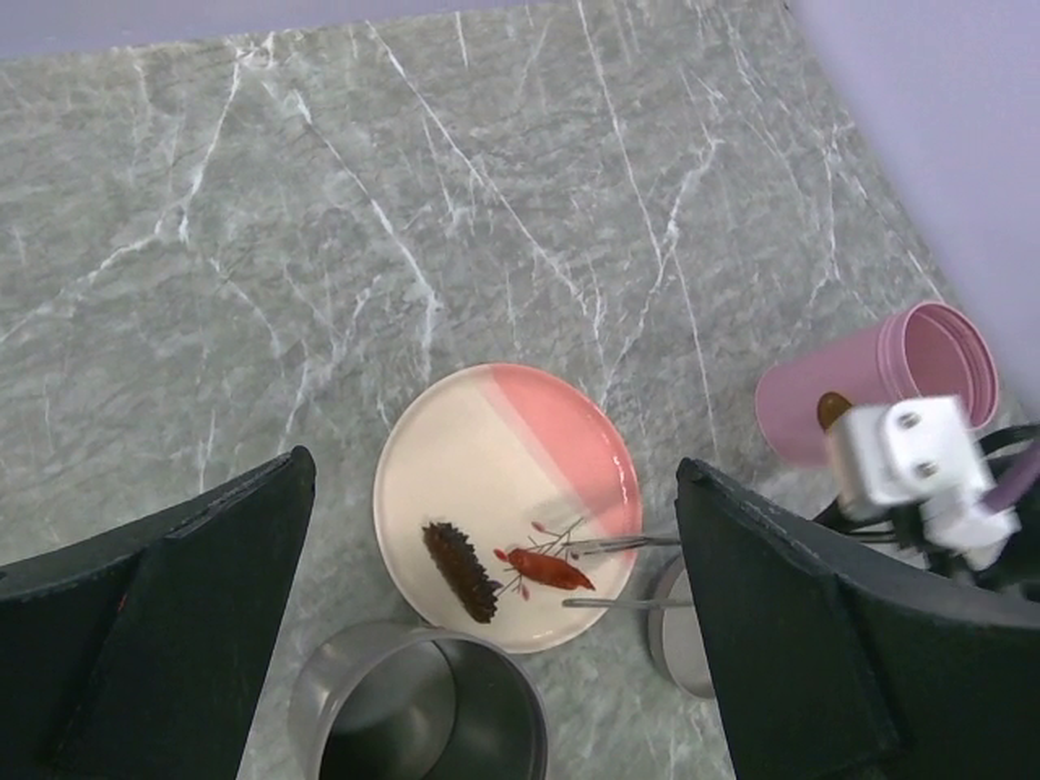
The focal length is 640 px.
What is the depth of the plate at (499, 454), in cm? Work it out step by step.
Actual span ≈ 17.5 cm
Edges: (381, 459), (598, 537)
Span in pixels = √((598 - 381)² + (537 - 459)²) = 231 px
Distance = focal length · actual span / span in pixels = 640 · 17.5 / 231 = 48.5 cm
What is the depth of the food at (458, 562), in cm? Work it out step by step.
Actual span ≈ 7.2 cm
Edges: (434, 523), (491, 616)
Span in pixels = √((491 - 434)² + (616 - 523)²) = 109 px
Distance = focal length · actual span / span in pixels = 640 · 7.2 / 109 = 42.3 cm
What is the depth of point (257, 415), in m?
0.428
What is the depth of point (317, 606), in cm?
40.9
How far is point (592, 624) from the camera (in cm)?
46.1
